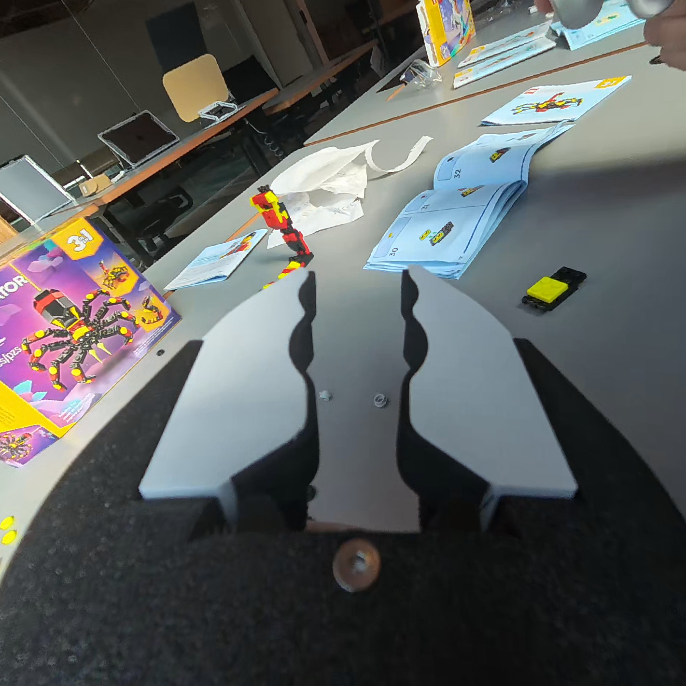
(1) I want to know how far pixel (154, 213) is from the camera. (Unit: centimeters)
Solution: 259.3 cm
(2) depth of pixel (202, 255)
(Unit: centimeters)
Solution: 59.1 cm
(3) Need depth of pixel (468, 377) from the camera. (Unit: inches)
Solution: 3.3 in
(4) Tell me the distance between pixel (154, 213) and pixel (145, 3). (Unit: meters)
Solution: 2.711 m
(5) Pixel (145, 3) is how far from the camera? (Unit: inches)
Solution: 138.7 in
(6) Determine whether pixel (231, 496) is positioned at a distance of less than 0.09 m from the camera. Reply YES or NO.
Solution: YES
